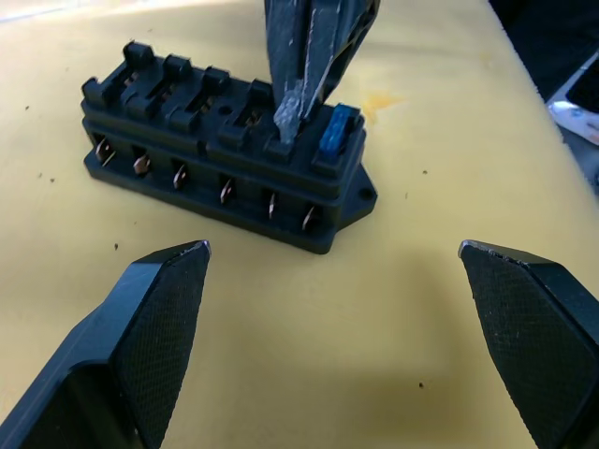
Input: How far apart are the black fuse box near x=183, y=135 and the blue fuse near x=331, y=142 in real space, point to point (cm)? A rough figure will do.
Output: 5 cm.
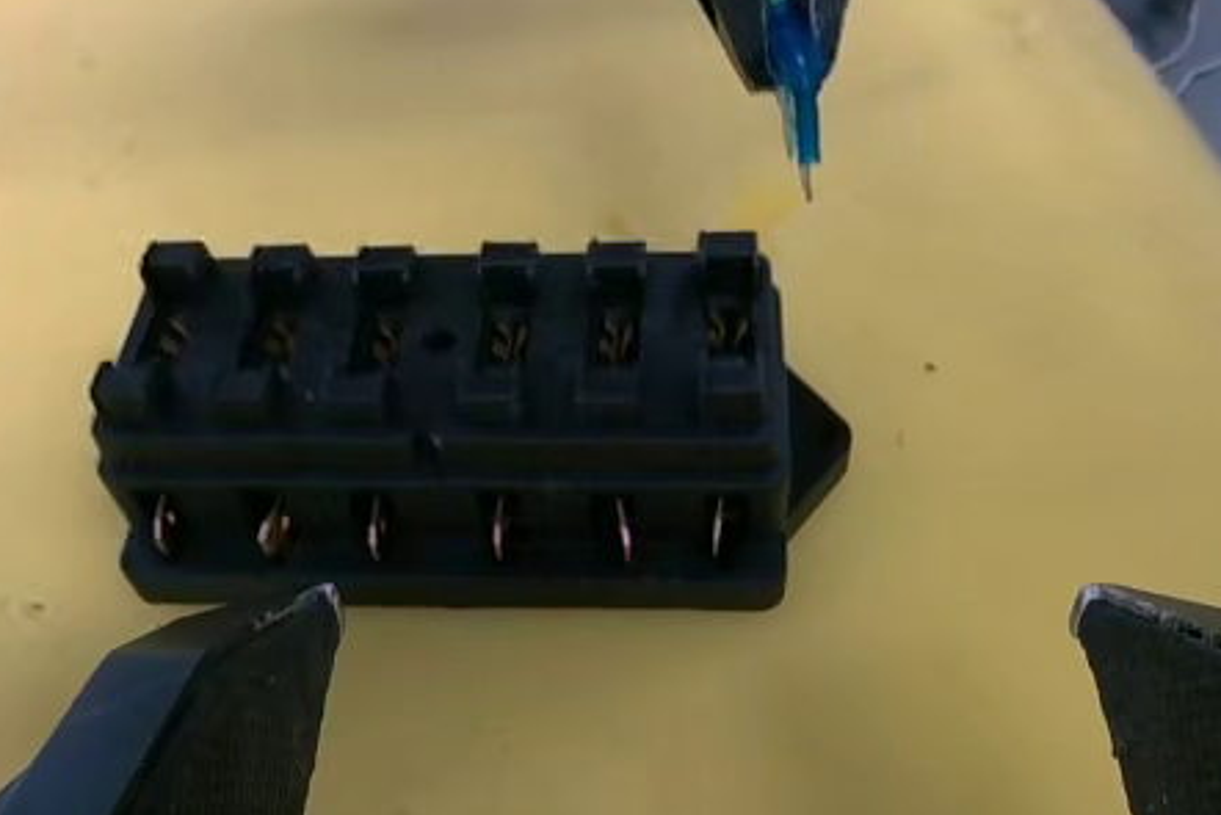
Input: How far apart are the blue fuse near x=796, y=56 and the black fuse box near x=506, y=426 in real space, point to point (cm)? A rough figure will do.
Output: 6 cm.
